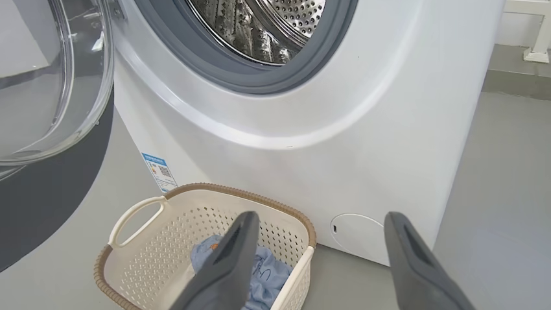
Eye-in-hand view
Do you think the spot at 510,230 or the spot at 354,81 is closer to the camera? The spot at 354,81.
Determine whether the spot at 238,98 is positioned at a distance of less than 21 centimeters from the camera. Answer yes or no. No.
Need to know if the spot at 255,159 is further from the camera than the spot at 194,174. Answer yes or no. No.
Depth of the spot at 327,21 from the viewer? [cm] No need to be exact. About 32 centimeters.
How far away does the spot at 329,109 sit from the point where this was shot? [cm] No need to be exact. About 39 centimeters.
